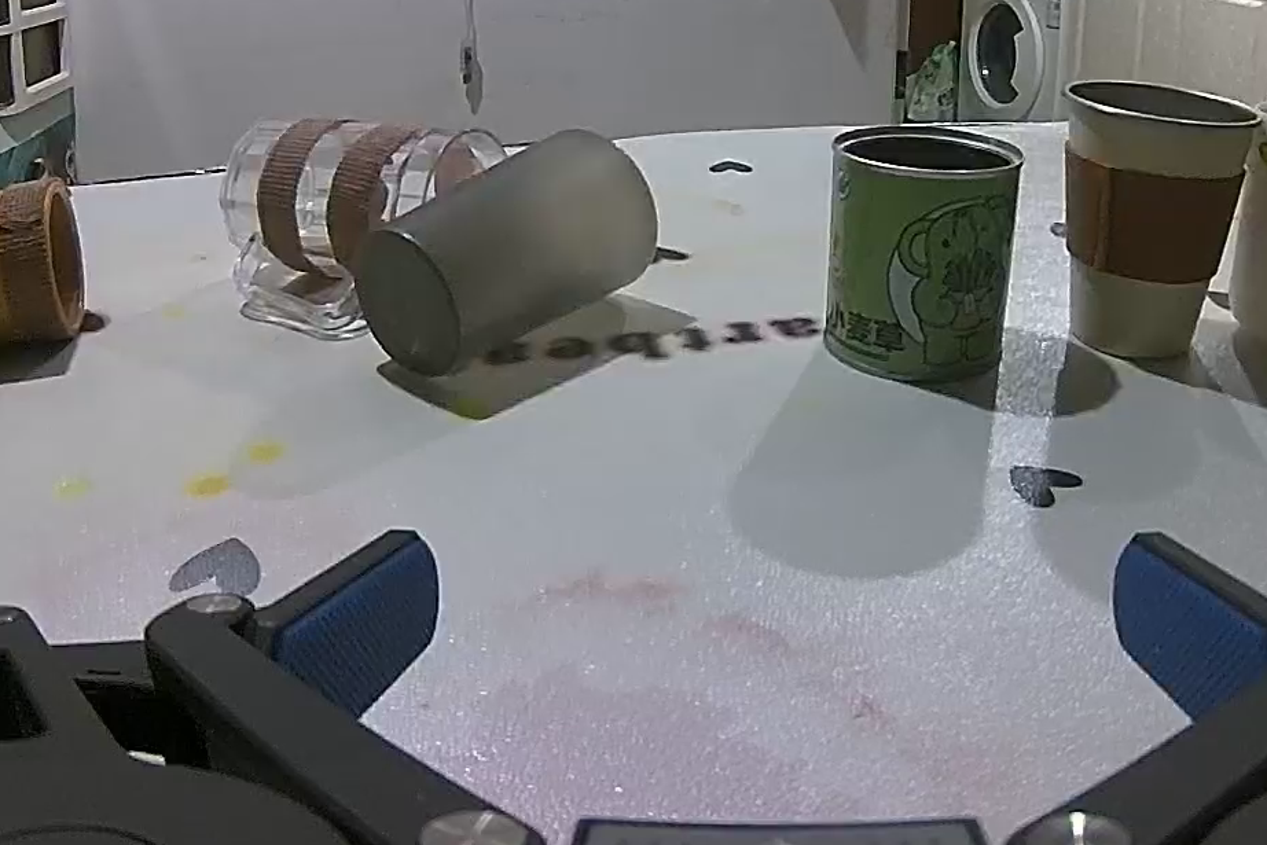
The displacement taking the grey tumbler located at (544, 232) to the white cup located at (1156, 158), expressed in the camera's left/right, up/down and forward/back, is 230mm to the right, 27mm up and 22mm back.
Horizontal move in the image needed to bring the grey tumbler located at (544, 232) to the green can located at (918, 195): right.
